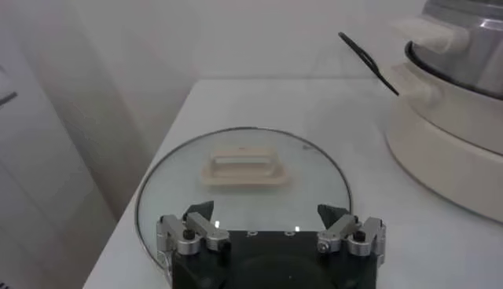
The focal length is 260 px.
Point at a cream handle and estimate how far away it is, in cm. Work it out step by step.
Position in the image: (245, 170)
Endpoints: (203, 167), (283, 166)
Span in pixels = sqrt((283 - 203)^2 + (167 - 166)^2) = 80 px
True span: about 10.5 cm
Distance = focal length * true span / span in pixels = 260 * 10.5 / 80 = 34.1 cm
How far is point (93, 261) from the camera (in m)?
0.657
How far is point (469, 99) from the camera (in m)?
0.267
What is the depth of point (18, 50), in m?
0.456
